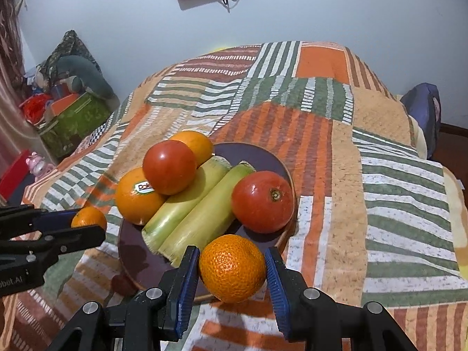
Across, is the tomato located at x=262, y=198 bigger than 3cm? Yes
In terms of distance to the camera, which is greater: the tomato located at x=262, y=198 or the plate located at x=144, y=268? The plate sits farther back.
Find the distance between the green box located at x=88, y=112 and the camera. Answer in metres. 1.206m from the camera.
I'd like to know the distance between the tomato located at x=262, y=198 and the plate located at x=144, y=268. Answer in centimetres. Around 13.1cm, point to point.
